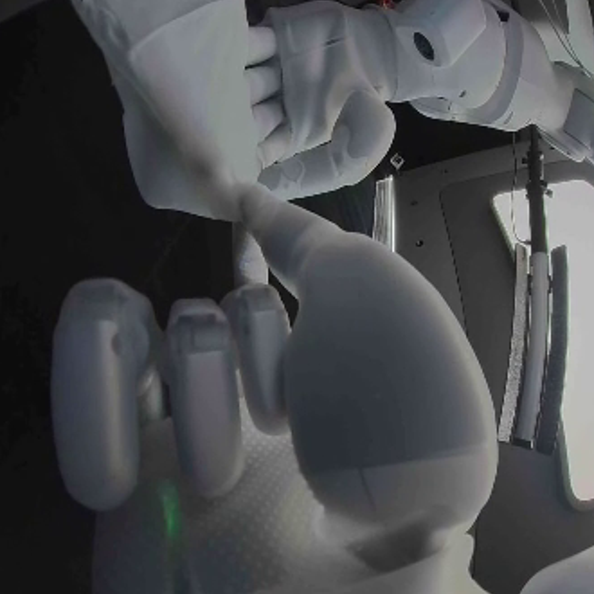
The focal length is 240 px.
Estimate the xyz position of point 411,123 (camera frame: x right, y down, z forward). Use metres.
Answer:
(1.274, -1.532, 2.231)

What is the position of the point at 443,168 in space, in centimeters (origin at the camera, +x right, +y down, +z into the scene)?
(160.4, -110.5, 219.8)

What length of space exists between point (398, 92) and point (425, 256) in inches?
74.26

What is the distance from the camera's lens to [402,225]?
2.113 metres

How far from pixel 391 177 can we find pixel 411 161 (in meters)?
0.299

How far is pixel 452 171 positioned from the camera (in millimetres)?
2085

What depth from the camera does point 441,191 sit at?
80.33 inches

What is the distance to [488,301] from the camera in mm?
1248

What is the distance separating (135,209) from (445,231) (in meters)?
2.085

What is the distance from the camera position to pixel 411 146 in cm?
238.1

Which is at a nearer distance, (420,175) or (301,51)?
(301,51)

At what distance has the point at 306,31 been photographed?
11.0 cm

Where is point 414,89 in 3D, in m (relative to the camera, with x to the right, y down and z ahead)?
(0.083, -0.116, 0.133)

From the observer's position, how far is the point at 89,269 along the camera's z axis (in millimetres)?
345

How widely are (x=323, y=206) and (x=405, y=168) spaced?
6.178ft

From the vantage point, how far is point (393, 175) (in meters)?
2.674

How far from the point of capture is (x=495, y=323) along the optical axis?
115.5 cm

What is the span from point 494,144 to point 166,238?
3.069 meters

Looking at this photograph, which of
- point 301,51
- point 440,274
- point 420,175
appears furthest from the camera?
point 420,175

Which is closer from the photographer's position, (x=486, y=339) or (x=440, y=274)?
(x=486, y=339)

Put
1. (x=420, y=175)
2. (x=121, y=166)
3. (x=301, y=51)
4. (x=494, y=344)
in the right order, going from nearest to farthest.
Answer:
1. (x=301, y=51)
2. (x=121, y=166)
3. (x=494, y=344)
4. (x=420, y=175)

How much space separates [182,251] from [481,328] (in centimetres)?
154.7

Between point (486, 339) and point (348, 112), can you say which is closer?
point (348, 112)
